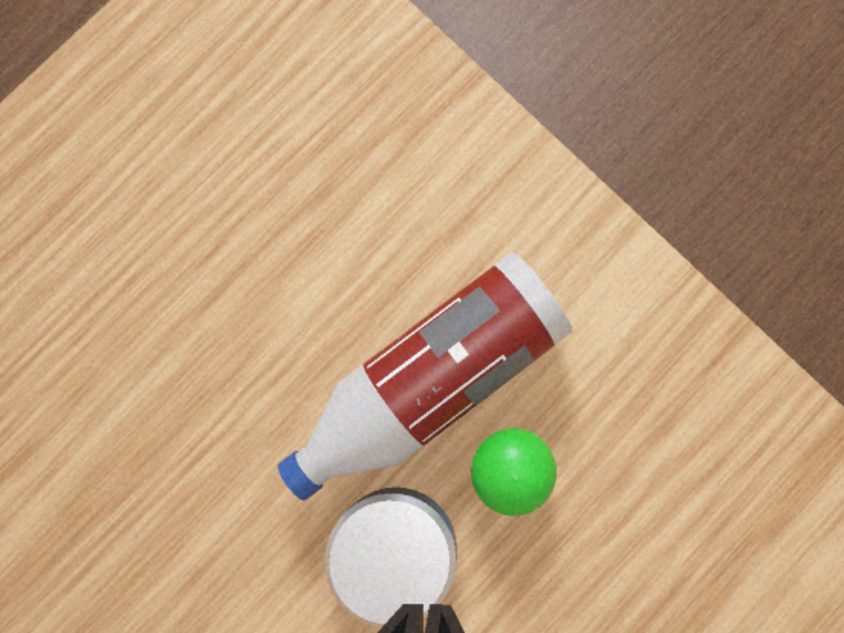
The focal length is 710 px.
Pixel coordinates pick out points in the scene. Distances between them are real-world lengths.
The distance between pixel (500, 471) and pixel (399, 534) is 8.0 centimeters.
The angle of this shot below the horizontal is 83°.
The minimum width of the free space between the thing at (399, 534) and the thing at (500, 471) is 2.7 centimeters.
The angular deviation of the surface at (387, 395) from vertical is 80°.
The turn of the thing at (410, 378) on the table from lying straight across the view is 37°.
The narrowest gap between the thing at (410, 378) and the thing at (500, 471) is 2.1 centimeters.
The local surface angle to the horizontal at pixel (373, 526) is 0°.
